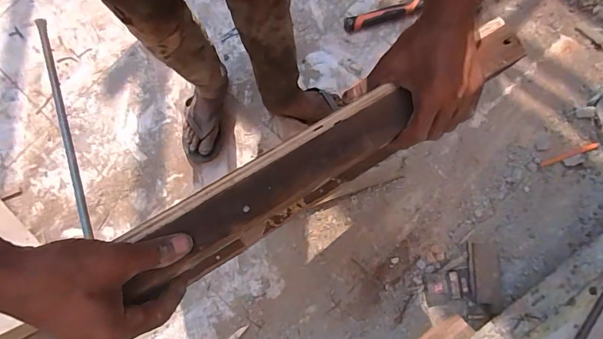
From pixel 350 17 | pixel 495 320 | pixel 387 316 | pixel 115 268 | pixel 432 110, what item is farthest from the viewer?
pixel 350 17

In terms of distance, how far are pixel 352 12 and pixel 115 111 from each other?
2.386 ft

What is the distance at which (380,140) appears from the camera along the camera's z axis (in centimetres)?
39.5

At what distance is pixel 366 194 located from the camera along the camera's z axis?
996 mm

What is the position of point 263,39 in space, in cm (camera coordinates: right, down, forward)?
(-7.8, -26.5, 80.7)

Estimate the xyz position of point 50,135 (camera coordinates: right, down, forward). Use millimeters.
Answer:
(-713, -98, 1121)

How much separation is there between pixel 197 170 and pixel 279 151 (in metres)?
0.725

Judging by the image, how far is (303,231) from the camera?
3.282 ft

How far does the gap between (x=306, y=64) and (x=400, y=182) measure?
1.353ft

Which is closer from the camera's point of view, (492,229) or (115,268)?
(115,268)

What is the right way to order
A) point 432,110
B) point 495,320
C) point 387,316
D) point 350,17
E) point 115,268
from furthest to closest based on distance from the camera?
point 350,17 → point 387,316 → point 495,320 → point 432,110 → point 115,268

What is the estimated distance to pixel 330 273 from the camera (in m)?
0.975

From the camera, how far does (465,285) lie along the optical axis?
91.9cm

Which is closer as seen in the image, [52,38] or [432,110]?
[432,110]

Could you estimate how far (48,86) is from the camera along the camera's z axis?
1153mm

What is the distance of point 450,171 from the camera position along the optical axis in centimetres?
100.1

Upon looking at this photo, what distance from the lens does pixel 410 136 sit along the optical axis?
403 mm

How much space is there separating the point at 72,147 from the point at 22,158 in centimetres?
14.9

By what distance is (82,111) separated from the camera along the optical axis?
3.684 ft

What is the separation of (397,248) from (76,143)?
35.96 inches

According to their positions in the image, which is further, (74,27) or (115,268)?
(74,27)

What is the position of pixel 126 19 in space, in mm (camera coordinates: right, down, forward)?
(-269, -230, 607)

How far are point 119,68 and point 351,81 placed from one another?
0.669m
